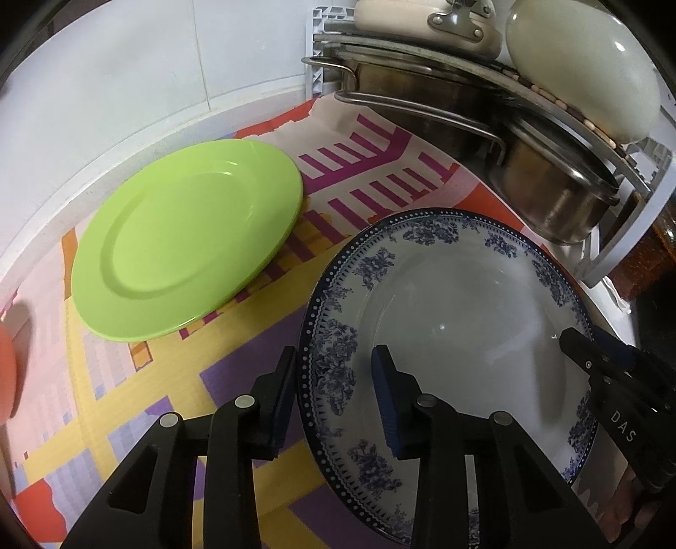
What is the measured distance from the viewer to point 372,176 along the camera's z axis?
0.719ft

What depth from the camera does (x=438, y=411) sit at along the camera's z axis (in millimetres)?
68

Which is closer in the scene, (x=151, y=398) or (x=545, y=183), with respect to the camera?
(x=151, y=398)

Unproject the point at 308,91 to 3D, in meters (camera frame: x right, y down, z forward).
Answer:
(-0.035, -0.256, 0.269)

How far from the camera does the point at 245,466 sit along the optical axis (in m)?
0.05

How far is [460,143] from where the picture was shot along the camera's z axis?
219mm

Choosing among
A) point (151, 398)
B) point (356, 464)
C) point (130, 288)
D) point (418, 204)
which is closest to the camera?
point (356, 464)

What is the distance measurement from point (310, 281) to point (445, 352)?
0.09 m

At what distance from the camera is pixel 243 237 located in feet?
0.54

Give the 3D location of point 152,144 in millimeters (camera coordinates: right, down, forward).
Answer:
(-199, -155, 198)

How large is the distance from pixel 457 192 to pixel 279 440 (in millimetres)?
237

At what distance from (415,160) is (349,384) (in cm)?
22.3

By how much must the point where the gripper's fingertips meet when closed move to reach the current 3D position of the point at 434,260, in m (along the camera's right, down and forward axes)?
(0.062, -0.051, 0.022)

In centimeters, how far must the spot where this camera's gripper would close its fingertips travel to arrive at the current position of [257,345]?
4.3

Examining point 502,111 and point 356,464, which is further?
point 502,111

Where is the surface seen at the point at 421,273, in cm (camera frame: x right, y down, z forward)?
(5.1, -0.8, 14.8)

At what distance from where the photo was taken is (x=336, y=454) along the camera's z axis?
90mm

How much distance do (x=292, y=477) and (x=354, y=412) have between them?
47 mm

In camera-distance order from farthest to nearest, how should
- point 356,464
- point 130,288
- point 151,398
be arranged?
point 130,288
point 151,398
point 356,464

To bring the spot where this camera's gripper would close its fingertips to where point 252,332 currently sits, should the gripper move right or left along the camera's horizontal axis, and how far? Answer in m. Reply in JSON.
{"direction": "left", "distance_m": 0.046}

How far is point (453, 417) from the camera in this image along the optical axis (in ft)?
0.21

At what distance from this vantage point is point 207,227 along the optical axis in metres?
0.17

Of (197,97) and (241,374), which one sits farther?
(197,97)

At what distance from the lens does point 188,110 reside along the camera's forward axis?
8.21 inches

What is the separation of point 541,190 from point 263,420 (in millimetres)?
258

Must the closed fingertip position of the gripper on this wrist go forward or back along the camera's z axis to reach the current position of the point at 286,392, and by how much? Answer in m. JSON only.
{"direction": "back", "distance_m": 0.045}

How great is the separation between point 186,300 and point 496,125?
29.0 cm
